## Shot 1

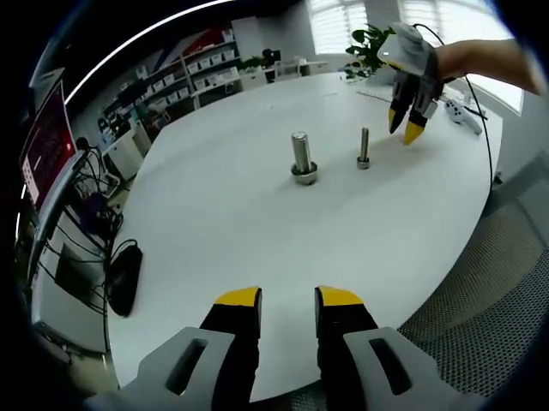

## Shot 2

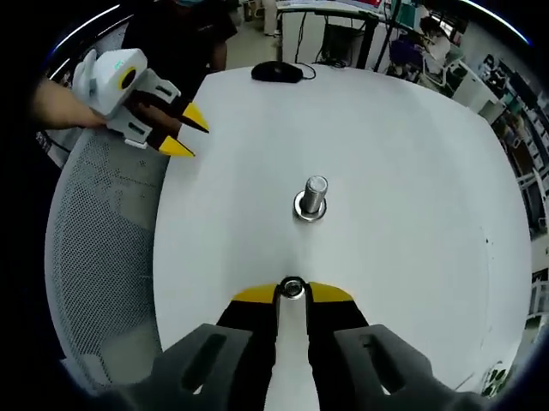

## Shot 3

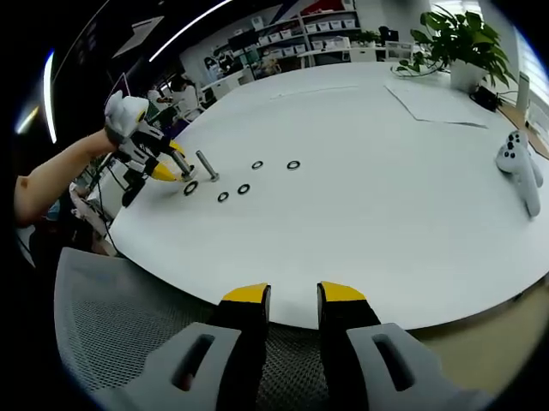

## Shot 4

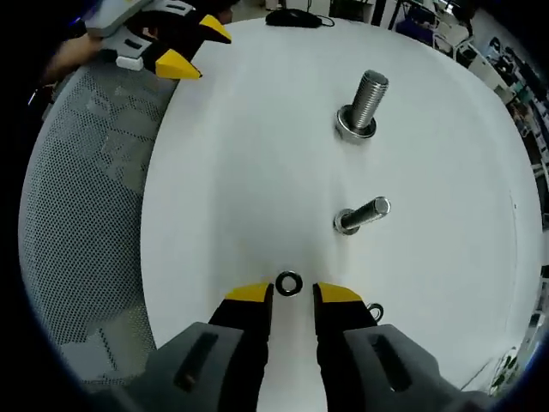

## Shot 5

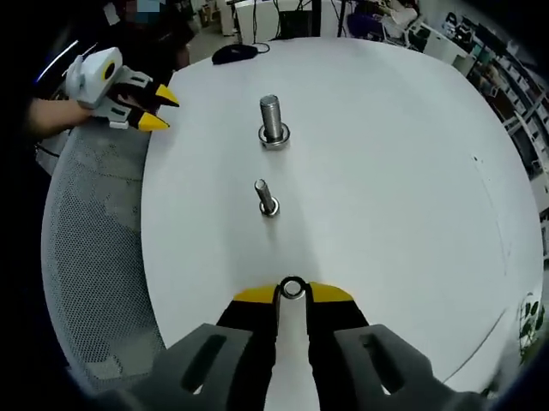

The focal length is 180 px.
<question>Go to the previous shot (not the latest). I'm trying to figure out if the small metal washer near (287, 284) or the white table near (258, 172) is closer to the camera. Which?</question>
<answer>The small metal washer.</answer>
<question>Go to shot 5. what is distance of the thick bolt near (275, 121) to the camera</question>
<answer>About 17.9 cm.</answer>
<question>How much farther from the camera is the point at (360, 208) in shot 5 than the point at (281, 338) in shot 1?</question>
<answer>6.5 cm.</answer>
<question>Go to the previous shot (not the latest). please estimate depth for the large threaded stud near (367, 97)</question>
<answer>About 10.2 cm.</answer>
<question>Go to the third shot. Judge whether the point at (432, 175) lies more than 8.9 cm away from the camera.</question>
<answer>Yes.</answer>
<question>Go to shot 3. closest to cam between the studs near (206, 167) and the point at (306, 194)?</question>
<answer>The point at (306, 194).</answer>
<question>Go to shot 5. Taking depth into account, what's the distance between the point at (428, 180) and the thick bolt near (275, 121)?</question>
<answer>About 22.7 cm.</answer>
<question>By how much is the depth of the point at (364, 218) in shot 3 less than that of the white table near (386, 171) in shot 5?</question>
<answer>3.6 cm.</answer>
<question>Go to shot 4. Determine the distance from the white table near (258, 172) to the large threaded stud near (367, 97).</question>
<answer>About 10.5 cm.</answer>
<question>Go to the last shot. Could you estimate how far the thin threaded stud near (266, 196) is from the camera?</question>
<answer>About 15.3 cm.</answer>
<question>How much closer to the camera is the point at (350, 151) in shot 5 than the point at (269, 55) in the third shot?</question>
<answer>350.0 cm.</answer>
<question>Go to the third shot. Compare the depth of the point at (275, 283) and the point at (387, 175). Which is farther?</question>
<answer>The point at (387, 175).</answer>
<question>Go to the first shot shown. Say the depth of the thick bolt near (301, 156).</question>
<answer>About 21.8 cm.</answer>
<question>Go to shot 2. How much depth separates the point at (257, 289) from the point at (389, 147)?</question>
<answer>About 16.2 cm.</answer>
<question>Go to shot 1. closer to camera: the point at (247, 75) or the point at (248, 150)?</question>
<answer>The point at (248, 150).</answer>
